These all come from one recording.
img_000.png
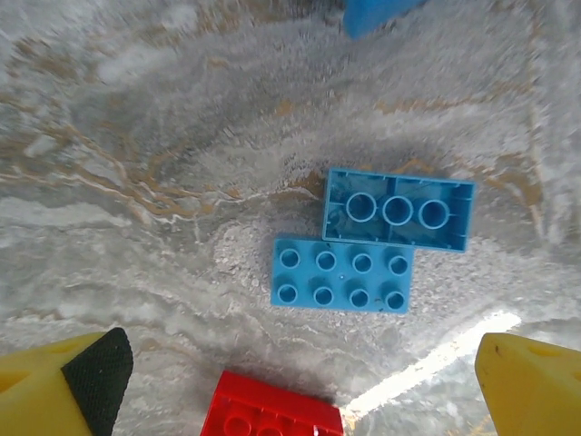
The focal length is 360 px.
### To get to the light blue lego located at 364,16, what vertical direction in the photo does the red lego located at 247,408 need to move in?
up

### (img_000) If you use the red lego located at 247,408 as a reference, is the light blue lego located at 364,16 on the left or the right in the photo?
right

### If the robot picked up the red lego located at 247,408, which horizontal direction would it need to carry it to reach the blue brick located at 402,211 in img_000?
right

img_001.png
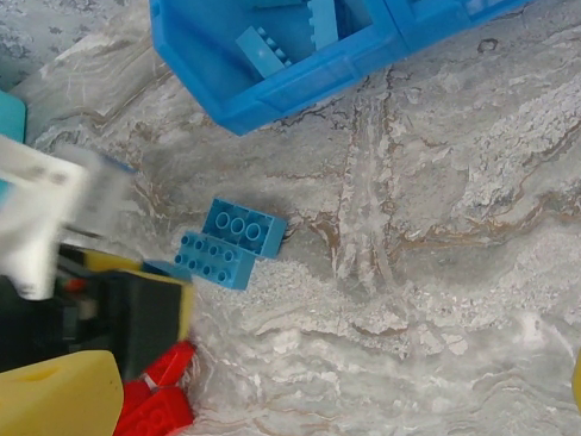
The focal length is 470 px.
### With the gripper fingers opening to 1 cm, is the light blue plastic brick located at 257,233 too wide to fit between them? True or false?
true

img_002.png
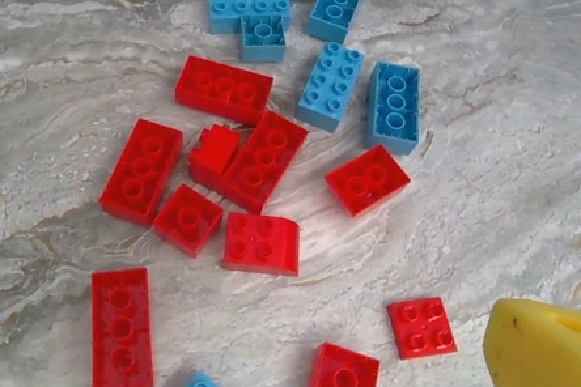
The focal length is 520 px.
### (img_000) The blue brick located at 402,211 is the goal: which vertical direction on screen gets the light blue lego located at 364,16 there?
down

